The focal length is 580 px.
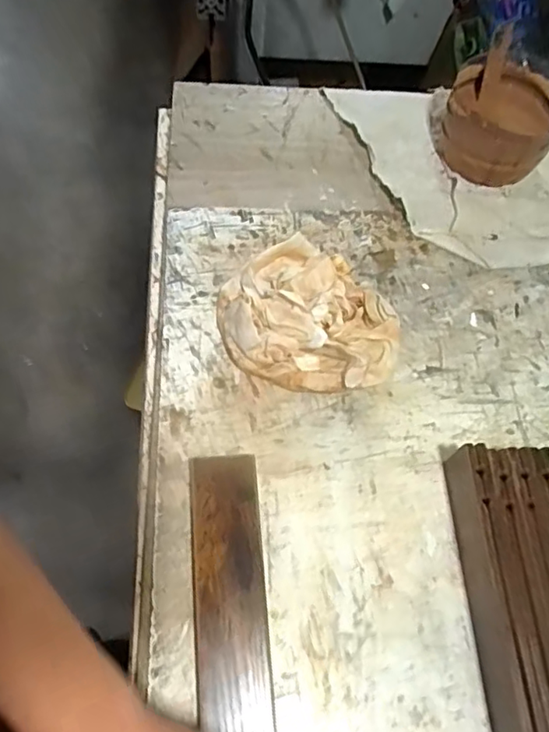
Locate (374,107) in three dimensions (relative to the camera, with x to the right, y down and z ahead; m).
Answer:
(0.101, -0.262, 0.604)

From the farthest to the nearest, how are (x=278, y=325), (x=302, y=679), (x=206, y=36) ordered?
1. (x=206, y=36)
2. (x=278, y=325)
3. (x=302, y=679)

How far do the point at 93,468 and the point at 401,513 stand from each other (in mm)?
1383

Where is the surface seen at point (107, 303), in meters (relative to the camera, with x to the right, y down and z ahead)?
(-0.446, -0.165, 1.559)

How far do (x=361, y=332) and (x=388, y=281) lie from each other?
3.30 inches

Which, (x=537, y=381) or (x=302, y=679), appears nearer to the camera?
(x=302, y=679)

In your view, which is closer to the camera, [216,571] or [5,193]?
[216,571]

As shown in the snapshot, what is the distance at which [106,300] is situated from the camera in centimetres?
156.3

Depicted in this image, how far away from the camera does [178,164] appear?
55.6 cm

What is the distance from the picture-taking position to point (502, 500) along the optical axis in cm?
38.8

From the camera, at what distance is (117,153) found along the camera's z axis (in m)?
1.80

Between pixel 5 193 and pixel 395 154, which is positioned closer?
pixel 395 154

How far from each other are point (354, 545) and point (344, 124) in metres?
0.41

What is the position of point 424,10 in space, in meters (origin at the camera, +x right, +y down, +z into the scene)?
(0.342, -0.808, 1.367)

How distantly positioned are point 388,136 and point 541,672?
47.7cm

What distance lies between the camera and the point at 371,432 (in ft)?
1.46

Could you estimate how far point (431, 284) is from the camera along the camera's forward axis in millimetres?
508

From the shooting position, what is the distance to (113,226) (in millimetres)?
1708

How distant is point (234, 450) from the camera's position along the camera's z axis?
429mm

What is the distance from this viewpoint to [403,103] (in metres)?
0.61

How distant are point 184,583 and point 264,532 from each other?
6.4 centimetres

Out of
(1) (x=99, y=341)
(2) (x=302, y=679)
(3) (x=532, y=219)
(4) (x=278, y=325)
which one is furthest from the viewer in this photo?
(1) (x=99, y=341)

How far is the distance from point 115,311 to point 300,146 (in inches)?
41.97
